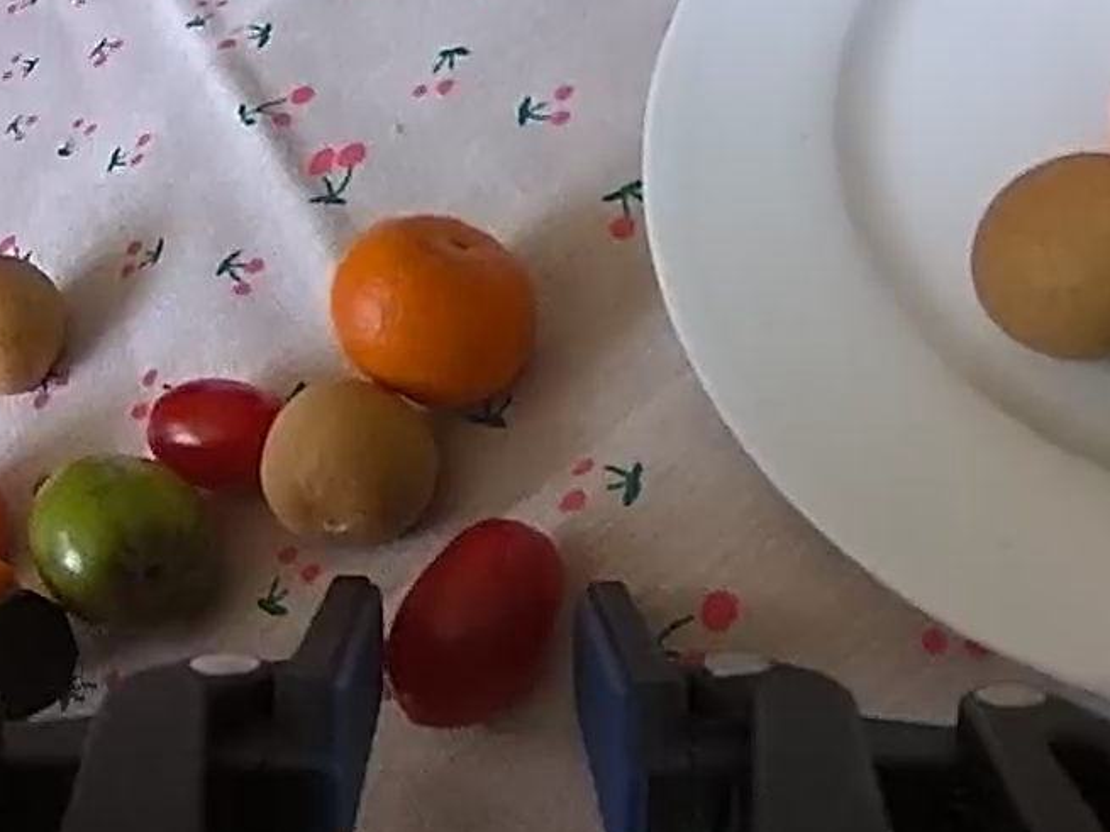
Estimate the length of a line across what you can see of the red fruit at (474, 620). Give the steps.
Real size ≈ 2.7 cm
Endpoints: (440, 725), (509, 519)
Apparent size = √((509 - 440)² + (725 - 519)²) = 217 px
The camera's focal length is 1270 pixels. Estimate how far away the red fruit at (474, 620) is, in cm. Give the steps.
Depth = focal length × real size / apparent size = 1270 × 2.7 / 217 = 15.8 cm
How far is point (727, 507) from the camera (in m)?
0.176
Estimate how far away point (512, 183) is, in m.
0.234
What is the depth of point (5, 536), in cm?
22.5
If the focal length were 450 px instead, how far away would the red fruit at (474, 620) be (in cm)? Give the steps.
Depth = focal length × real size / apparent size = 450 × 2.7 / 217 = 5.6 cm
